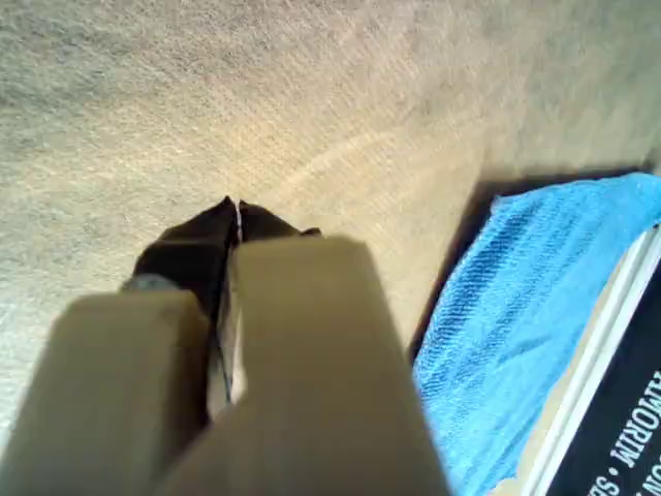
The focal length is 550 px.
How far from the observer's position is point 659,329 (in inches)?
22.68

